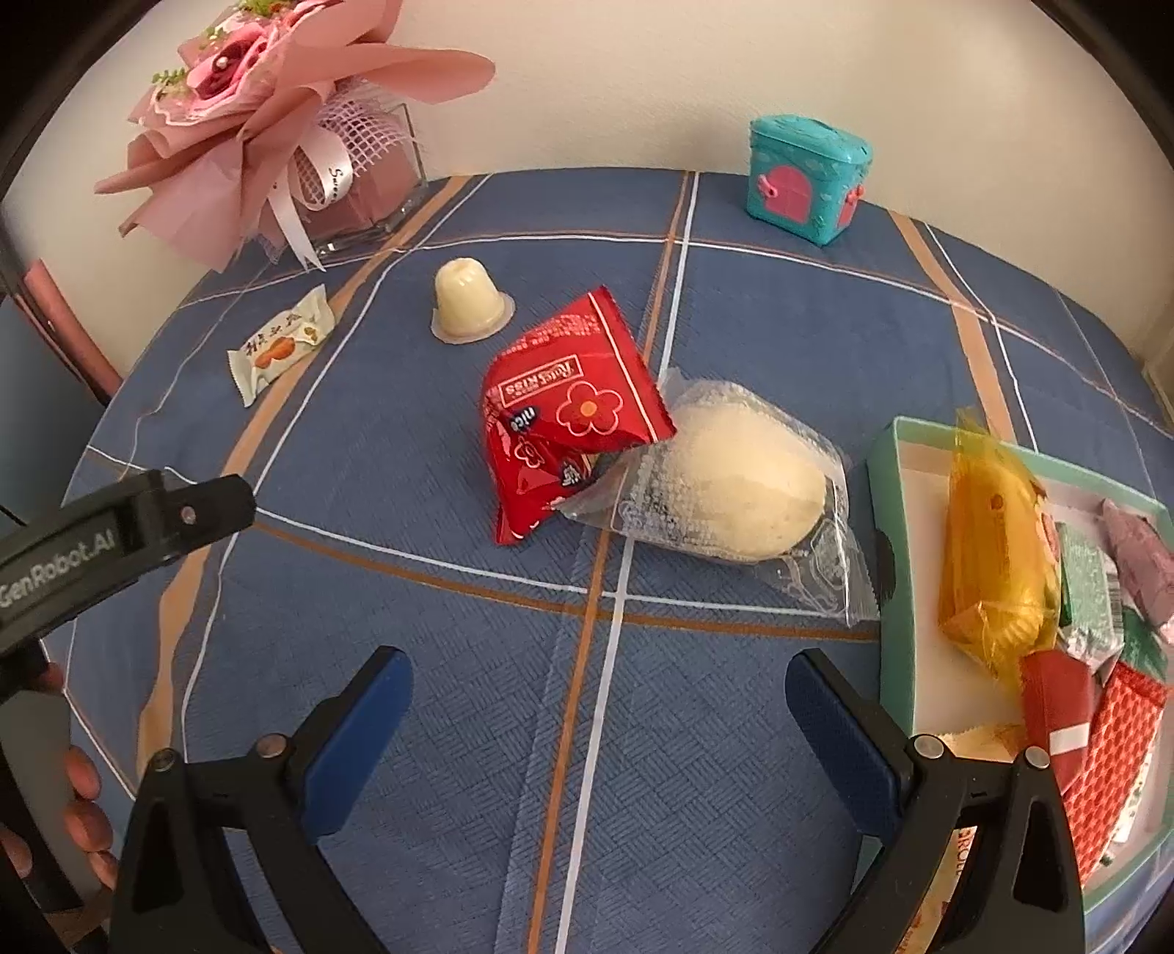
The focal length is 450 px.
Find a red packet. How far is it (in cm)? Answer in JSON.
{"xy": [569, 415], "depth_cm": 13.4}
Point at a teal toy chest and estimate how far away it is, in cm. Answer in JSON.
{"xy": [806, 178], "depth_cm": 21.4}
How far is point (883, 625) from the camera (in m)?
0.138
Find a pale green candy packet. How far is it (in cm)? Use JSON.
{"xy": [281, 342], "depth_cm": 22.5}
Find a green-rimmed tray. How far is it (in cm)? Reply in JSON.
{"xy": [894, 558], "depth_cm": 13.6}
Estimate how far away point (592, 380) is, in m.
0.137
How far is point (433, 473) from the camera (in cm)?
18.7
